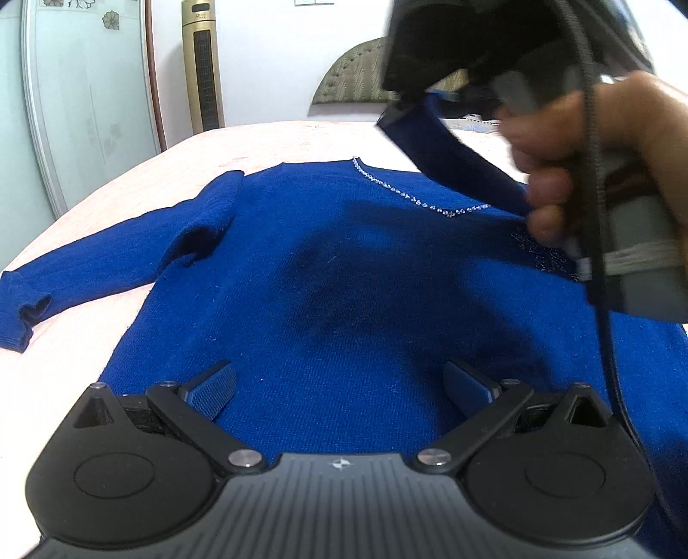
<question>Work out how far point (544, 225) is from the camera's viewpoint.
a) 20.1 centimeters b) 9.9 centimeters</question>
<answer>b</answer>
<question>What's the camera's distance to point (290, 155)?
a) 75.8 centimeters b) 243.8 centimeters c) 135.9 centimeters d) 42.2 centimeters</question>
<answer>d</answer>
<question>Measure point (544, 225) to point (124, 347), straight line.
a) 63.8 centimeters b) 36.3 centimeters c) 20.7 centimeters</question>
<answer>c</answer>
<question>So how far away from us is point (394, 351) in this picture?
a) 15.1 centimeters b) 9.1 centimeters</question>
<answer>a</answer>
<question>How far into the scene is point (97, 366), counting from the camera?
a) 6.5 centimeters b) 13.7 centimeters</question>
<answer>b</answer>
<question>I'd like the distance from the camera to point (124, 347).
a) 14.5 centimeters b) 10.0 centimeters c) 21.2 centimeters d) 30.9 centimeters</question>
<answer>a</answer>
<question>Given point (250, 96) and point (564, 377), return the one farther from the camera.
a) point (250, 96) b) point (564, 377)</question>
<answer>a</answer>
